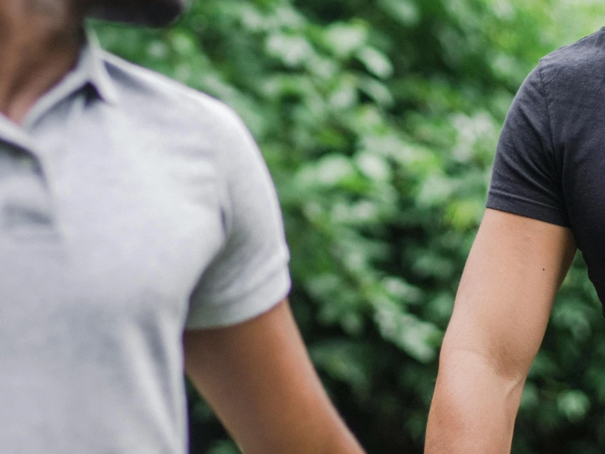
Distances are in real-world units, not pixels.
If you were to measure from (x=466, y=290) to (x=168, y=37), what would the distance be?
2.12 meters

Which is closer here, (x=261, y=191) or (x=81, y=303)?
(x=81, y=303)

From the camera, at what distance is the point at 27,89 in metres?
1.32

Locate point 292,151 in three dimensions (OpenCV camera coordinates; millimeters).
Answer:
(-40, -288, 4665)

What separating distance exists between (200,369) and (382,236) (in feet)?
12.9

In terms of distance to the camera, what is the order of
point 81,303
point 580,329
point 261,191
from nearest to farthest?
1. point 81,303
2. point 261,191
3. point 580,329

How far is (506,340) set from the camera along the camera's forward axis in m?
2.21

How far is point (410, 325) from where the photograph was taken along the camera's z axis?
15.5 feet

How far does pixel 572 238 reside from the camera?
227cm

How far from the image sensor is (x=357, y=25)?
4.75 metres

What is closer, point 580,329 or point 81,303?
point 81,303

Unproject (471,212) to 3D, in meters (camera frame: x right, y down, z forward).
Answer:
(0.67, -0.06, 4.87)

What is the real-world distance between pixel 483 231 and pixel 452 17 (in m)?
3.14

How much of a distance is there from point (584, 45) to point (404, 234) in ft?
10.6

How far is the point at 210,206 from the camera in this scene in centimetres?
139

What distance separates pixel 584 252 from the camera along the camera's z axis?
7.28 ft

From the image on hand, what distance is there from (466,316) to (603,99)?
468 mm

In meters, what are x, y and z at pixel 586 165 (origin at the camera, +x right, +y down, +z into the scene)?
(0.50, -0.11, 2.20)

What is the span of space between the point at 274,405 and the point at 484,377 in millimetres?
739

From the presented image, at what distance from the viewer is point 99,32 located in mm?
3812

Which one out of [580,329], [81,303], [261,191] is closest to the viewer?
[81,303]

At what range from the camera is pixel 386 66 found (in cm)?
468
